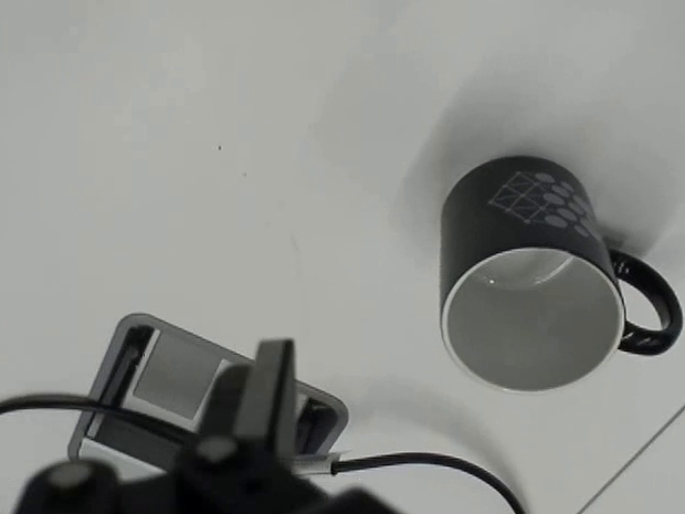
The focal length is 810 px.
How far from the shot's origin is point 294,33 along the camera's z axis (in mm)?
416

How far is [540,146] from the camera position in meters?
0.430

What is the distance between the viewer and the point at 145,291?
510 millimetres

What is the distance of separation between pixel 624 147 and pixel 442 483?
270 mm

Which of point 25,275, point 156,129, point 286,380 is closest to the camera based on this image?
point 286,380

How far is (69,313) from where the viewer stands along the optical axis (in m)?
0.526

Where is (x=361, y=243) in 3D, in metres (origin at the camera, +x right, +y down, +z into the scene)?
(0.011, -0.008, 0.473)

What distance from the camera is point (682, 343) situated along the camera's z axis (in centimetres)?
48.1

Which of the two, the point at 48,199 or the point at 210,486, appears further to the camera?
the point at 48,199

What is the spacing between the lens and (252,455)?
113 millimetres

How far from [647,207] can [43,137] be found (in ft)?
1.111

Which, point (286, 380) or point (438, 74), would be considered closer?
point (286, 380)

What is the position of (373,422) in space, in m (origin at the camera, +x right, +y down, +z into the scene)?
(0.021, 0.112, 0.542)

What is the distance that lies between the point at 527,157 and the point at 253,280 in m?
0.179

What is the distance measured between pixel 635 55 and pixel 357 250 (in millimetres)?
183

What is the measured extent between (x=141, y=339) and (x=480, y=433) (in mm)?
231

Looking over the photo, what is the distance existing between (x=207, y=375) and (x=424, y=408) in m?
0.146

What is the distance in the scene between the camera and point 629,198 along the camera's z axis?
439 mm

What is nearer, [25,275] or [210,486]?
[210,486]

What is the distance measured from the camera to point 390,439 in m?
0.547

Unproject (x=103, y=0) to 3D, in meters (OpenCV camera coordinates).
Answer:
(-0.121, -0.130, 0.420)

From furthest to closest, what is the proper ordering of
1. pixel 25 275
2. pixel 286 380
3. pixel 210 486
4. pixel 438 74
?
1. pixel 25 275
2. pixel 438 74
3. pixel 286 380
4. pixel 210 486

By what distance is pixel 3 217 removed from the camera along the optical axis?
495mm
